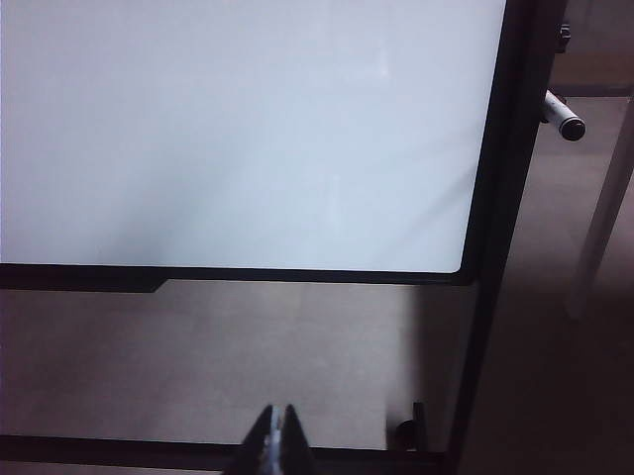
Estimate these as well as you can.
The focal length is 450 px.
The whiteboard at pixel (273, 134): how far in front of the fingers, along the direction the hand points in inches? 12.4 inches
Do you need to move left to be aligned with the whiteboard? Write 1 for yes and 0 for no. 1
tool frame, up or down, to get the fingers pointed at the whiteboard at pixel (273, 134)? down
